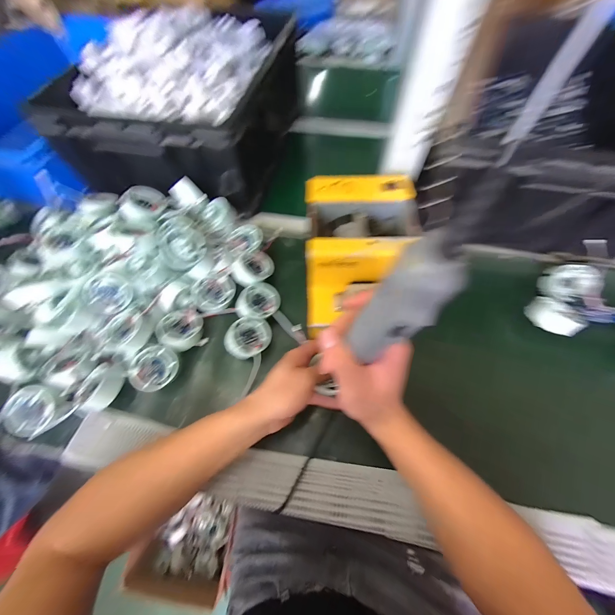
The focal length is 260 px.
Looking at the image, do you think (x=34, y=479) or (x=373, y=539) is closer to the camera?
(x=373, y=539)

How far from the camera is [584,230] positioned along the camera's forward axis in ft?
1.281

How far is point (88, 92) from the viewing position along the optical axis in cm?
46.8

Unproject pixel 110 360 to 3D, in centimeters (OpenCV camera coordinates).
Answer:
(-27.6, 7.5, 36.3)

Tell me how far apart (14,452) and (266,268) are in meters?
0.397

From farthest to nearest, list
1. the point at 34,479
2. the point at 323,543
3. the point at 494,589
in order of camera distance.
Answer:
1. the point at 34,479
2. the point at 323,543
3. the point at 494,589

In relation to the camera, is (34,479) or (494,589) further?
(34,479)

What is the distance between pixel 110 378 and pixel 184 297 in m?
0.139

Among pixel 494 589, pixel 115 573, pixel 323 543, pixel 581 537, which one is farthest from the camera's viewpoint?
pixel 115 573

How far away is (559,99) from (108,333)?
3.060 feet

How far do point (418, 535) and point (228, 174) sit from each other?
552mm

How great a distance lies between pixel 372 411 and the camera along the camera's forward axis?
22.6cm

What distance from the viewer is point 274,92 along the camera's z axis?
602 millimetres

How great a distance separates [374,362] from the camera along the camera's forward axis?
0.694ft

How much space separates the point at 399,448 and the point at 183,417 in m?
0.268

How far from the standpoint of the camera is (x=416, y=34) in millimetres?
696

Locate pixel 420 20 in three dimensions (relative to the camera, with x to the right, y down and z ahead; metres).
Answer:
(0.295, -0.751, 0.676)

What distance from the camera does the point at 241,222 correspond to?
1.599ft

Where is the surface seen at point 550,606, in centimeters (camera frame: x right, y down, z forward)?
(18.5, 22.8, 19.7)

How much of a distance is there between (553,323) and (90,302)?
0.646m

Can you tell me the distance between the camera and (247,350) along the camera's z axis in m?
0.364

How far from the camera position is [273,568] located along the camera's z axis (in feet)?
1.316

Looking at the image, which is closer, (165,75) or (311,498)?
(311,498)
